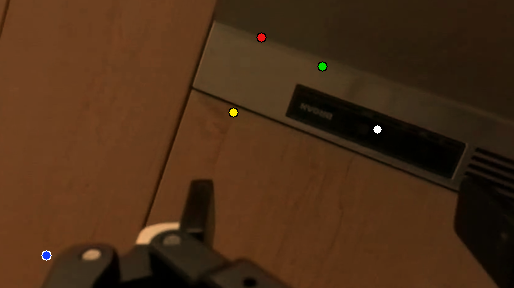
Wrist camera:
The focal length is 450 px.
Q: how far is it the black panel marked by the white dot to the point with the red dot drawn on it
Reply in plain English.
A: From the black panel marked by the white dot to the point with the red dot drawn on it it is 0.129 m.
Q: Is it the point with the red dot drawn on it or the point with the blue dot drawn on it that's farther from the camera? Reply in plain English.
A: Of the point with the red dot drawn on it and the point with the blue dot drawn on it, the more distant from the viewpoint is the point with the blue dot drawn on it.
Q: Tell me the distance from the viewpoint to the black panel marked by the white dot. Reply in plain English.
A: Along the camera's viewing axis, the black panel marked by the white dot is 0.368 m out.
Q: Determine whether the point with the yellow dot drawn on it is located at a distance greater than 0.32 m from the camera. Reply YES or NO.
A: YES.
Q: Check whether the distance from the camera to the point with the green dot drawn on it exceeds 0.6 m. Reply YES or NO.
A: NO.
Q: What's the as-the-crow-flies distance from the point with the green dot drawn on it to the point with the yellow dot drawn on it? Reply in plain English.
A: The point with the green dot drawn on it and the point with the yellow dot drawn on it are 0.091 m apart.
